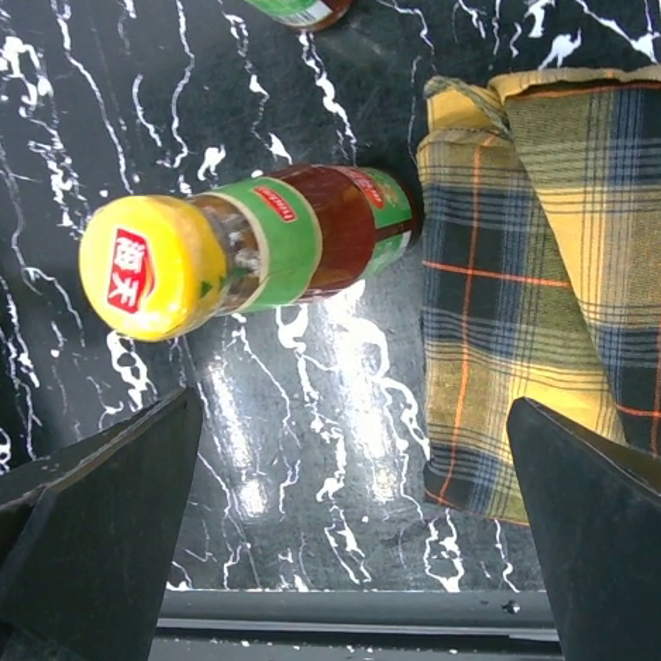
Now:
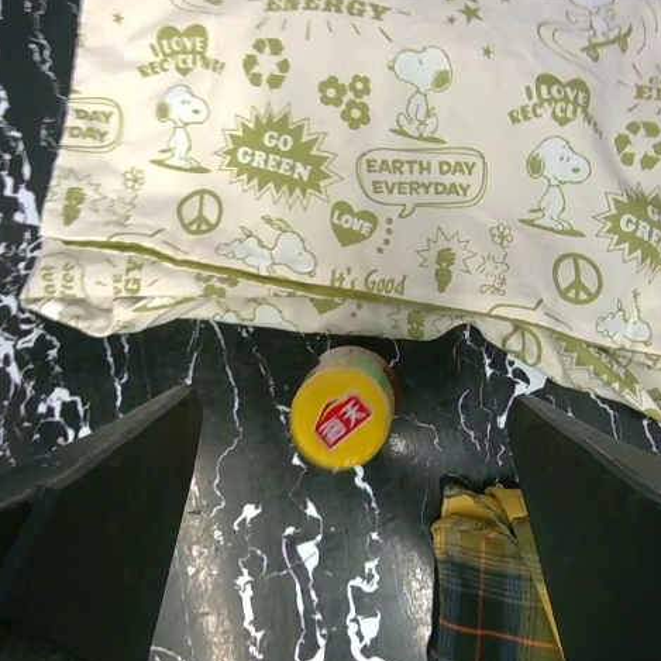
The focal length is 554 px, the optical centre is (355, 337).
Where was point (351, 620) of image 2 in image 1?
hidden
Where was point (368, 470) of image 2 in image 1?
[339, 86]
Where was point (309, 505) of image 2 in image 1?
[274, 141]
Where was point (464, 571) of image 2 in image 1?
[454, 198]
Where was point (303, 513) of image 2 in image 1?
[269, 152]
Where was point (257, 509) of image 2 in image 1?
[220, 153]
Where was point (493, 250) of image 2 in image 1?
out of view
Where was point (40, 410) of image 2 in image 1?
[1, 68]
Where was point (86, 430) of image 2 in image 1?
[45, 83]
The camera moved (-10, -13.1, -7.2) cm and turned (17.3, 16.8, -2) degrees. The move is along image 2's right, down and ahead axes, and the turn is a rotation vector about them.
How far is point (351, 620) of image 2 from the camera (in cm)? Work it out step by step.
In image 1: hidden, so can't triangulate
Estimated depth ≈ 36.3 cm
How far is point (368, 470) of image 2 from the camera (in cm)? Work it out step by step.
In image 1: (339, 86)
Lens distortion: small
Without the rotation = (339, 86) rotated by (-17.3, -16.8, 2) degrees = (184, 259)
Shift in y = 259 - 470 = -211 px
Pixels from centre = 259 - 337 = -78 px
Depth = (focal length × move down - pixels from centre × move ahead) / shift = (554 × (-13.1) - (-78) × (-7.2)) / (-211) = (-7257.4 - 561.6) / (-211) = -7819 / (-211) = 37.1 cm
